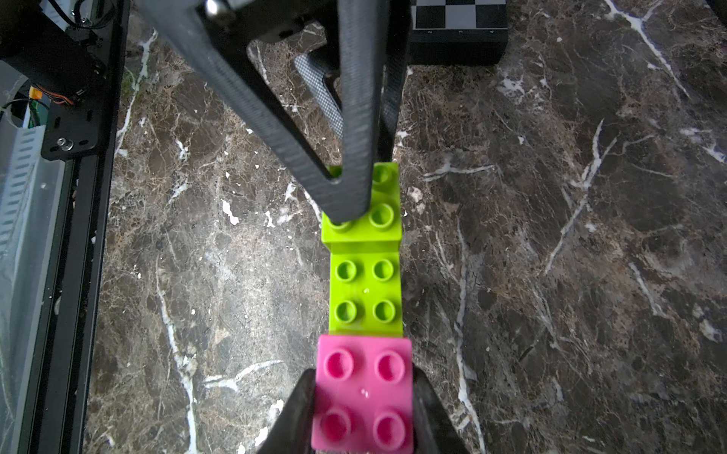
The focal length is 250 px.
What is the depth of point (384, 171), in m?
0.105
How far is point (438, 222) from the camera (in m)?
0.247
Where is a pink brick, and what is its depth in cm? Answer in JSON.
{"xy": [362, 415], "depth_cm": 7.8}
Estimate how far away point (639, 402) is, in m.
0.197
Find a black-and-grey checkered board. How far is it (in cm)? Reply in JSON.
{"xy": [450, 14], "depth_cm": 27.5}
